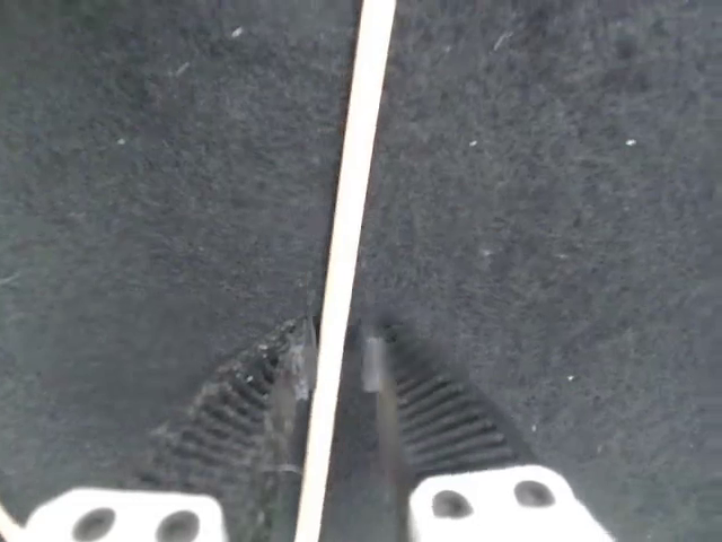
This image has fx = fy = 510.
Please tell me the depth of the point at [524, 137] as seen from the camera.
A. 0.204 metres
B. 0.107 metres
B
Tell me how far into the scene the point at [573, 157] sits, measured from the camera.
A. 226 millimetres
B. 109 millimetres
B
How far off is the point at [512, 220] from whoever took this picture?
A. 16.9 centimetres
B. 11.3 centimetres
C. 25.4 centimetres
B
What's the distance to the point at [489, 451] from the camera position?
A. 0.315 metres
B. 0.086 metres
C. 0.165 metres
B
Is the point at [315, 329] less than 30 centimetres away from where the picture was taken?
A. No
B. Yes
B
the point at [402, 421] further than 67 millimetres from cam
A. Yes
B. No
A
